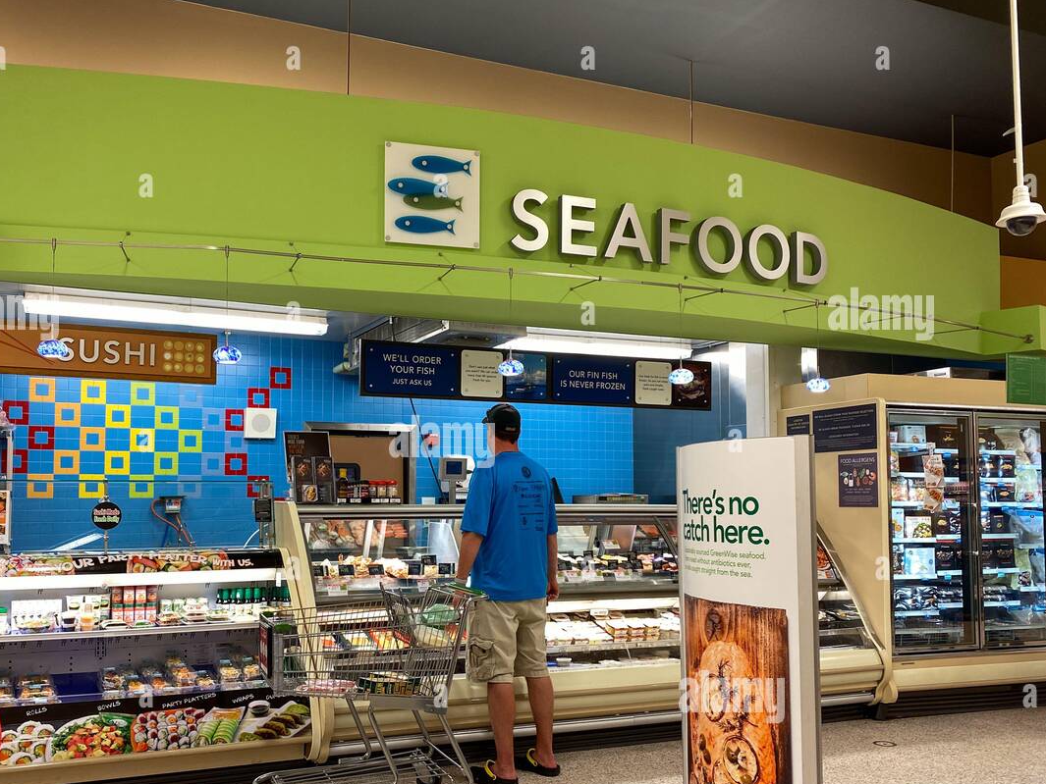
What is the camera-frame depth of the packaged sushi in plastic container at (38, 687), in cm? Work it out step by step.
Edge pixels: (16, 688), (55, 688)
Actual size across the view ≈ 19.6 cm
Size in the image = 55 - 16 = 39 px
Focal length ≈ 910 px
Depth = focal length · actual size / size in the image = 910 · 19.6 / 39 = 457.3 cm
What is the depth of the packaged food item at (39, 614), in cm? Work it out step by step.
Edge pixels: (9, 617), (62, 615)
Actual size across the view ≈ 27.5 cm
Size in the image = √((62 - 9)² + (617 - 615)²) = 53 px
Depth = focal length · actual size / size in the image = 910 · 27.5 / 53 = 472.2 cm
